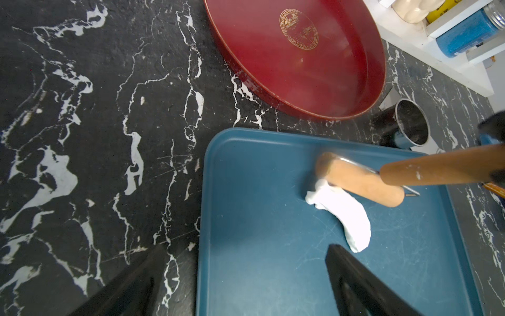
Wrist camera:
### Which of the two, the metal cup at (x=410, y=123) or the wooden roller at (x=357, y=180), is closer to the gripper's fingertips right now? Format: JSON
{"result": "wooden roller"}

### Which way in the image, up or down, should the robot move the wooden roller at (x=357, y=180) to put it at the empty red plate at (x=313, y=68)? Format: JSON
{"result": "up"}

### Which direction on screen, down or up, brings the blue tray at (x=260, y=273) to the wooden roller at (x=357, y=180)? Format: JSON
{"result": "up"}

